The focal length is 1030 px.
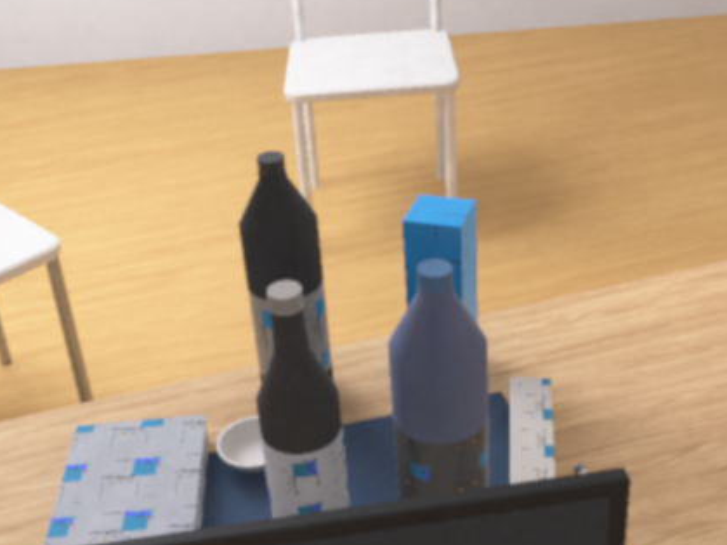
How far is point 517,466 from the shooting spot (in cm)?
106.1

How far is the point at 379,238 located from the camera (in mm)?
2819

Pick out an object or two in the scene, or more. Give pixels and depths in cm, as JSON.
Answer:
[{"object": "book", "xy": [130, 481], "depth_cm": 108.8}, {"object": "box", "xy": [531, 429], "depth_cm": 110.7}, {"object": "bottle", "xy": [299, 417], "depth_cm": 91.0}]

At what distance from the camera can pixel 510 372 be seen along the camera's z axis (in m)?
1.26

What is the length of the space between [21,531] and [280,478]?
1.050ft

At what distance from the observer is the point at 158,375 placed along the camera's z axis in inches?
92.33

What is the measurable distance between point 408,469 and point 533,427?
208 millimetres

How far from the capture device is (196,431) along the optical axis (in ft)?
3.78

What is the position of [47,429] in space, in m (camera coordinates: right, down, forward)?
(-0.376, 0.187, 1.221)

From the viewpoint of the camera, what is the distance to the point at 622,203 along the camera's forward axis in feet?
9.50

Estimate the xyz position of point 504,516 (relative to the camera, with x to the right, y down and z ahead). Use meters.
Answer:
(0.061, 0.105, 0.452)

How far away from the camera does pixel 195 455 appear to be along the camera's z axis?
3.664ft

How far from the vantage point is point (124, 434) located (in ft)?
3.79
